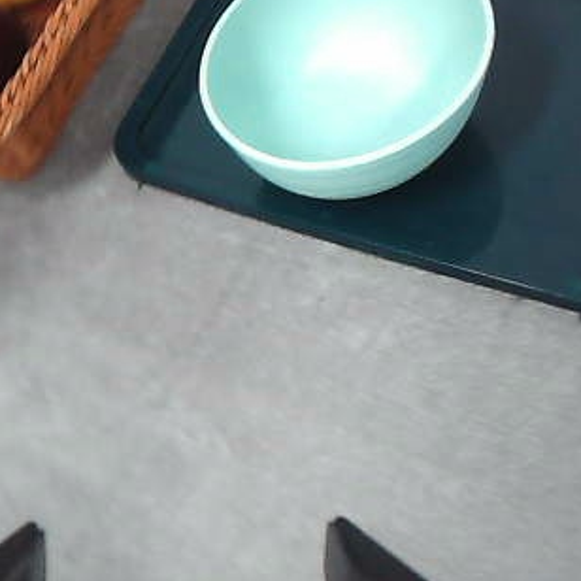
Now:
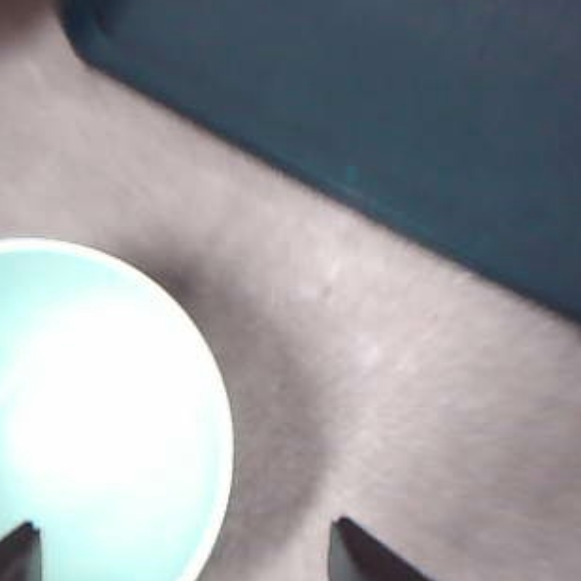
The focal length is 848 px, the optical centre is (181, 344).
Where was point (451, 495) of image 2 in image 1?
[431, 427]
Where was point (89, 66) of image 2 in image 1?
[139, 182]
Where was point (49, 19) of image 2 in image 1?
[110, 157]
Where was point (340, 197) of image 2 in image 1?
[323, 233]
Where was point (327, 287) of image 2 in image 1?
[321, 296]
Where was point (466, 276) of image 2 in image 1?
[421, 273]
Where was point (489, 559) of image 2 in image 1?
[466, 469]
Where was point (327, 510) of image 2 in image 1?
[338, 453]
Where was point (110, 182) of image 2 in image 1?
[158, 253]
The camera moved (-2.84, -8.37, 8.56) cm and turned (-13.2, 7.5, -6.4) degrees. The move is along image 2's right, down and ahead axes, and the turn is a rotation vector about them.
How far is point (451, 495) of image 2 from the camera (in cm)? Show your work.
Same point in image 1: (431, 427)
Lens distortion: small
With the camera's turn undone = (431, 427) rotated by (13.2, -7.5, 6.4) degrees = (314, 252)
Disparity in y = 252 - 495 = -243 px
Pixels from centre = 252 - 344 = -92 px
Depth = (focal length * move down - pixels from centre * move ahead) / disparity = (848 * (-8.37) - (-92) * 8.56) / (-243) = (-7097.76 - (-787.52)) / (-243) = -6310.24 / (-243) = 26.0 cm
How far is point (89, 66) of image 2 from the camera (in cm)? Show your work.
Same point in image 1: (139, 182)
Lens distortion: small
With the camera's turn undone = (139, 182) rotated by (13.2, -7.5, 6.4) degrees = (50, -49)
Disparity in y = -49 - 66 = -115 px
Pixels from centre = -49 - 344 = -393 px
Depth = (focal length * move down - pixels from centre * move ahead) / disparity = (848 * (-8.37) - (-393) * 8.56) / (-115) = (-7097.76 - (-3364.08)) / (-115) = -3733.68 / (-115) = 32.5 cm
